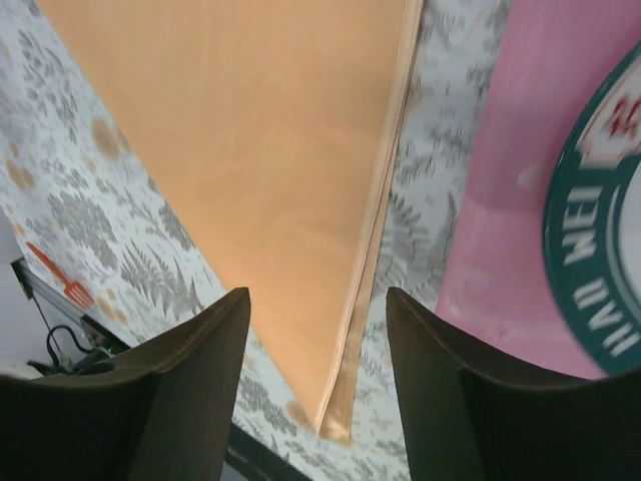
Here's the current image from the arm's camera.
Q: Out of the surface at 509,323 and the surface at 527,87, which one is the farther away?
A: surface at 509,323
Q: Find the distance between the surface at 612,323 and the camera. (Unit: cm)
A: 16.7
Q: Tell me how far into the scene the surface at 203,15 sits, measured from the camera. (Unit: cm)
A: 23.7
